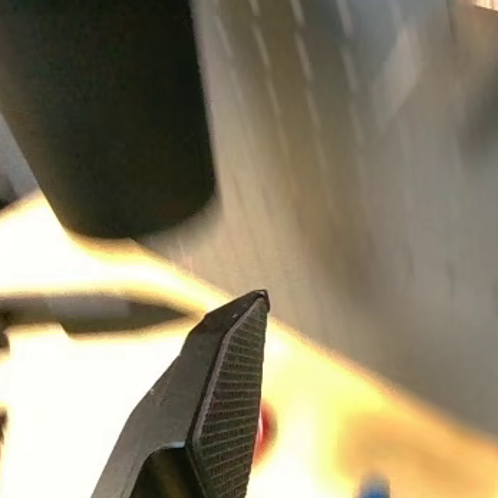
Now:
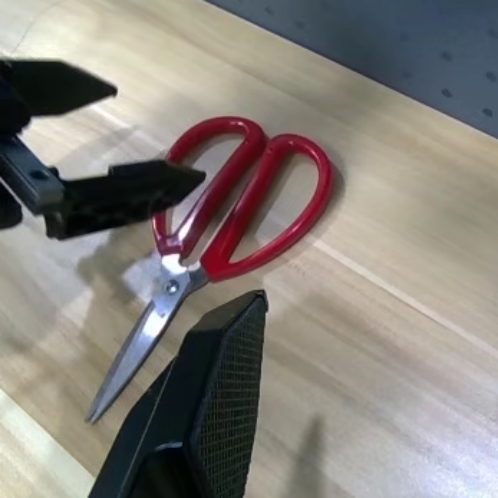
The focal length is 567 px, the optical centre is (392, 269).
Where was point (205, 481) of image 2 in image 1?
on the gripper
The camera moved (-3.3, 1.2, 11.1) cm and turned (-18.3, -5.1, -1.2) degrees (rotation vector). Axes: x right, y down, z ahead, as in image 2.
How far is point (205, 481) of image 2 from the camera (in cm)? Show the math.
In image 1: it moves with the camera, so can't triangulate
Depth ≈ 8.5 cm
